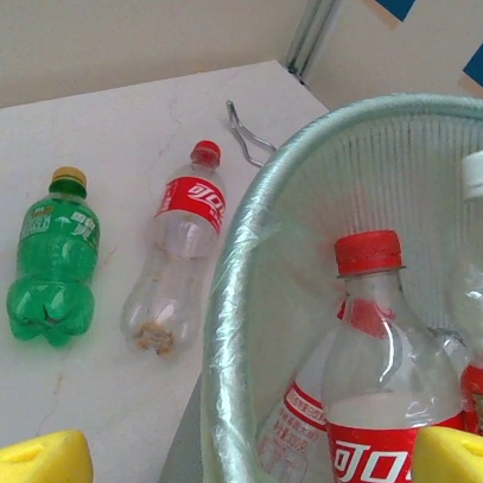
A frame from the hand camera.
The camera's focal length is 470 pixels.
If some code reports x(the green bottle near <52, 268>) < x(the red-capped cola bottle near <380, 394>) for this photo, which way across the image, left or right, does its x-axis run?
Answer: right
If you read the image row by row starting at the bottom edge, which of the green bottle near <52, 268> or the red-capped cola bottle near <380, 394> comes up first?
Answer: the red-capped cola bottle
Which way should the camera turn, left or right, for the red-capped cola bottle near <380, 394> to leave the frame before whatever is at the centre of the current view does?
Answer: left
